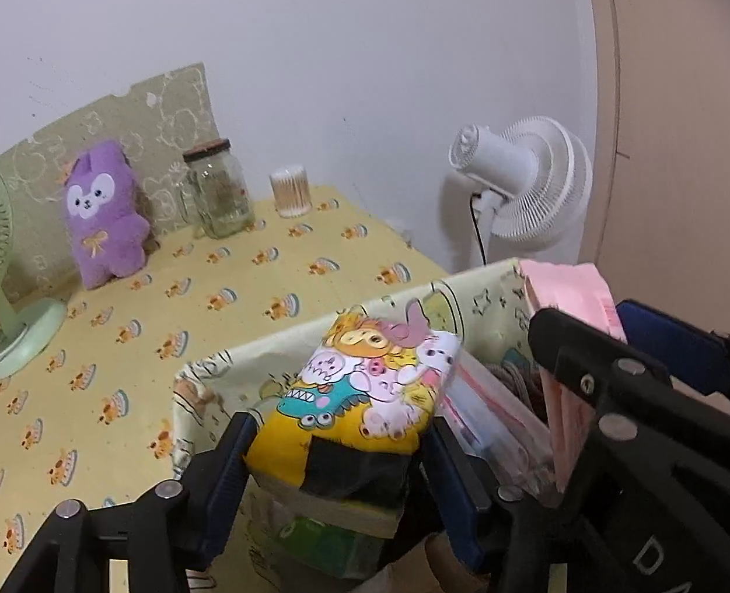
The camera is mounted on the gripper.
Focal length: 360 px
From the look of it, the point at [299, 123] is 57.7 centimeters from the camera.
From the camera's viewpoint, the farther of the point at [449, 298] and the point at [553, 279] is the point at [449, 298].
Given the point at [87, 157] and the point at [462, 311], the farther one from the lens is the point at [87, 157].
From the viewpoint of this photo, the point at [454, 399] is 14.1 centimeters away.
Looking through the camera, the point at [273, 442] is about 9.5 centimeters away.
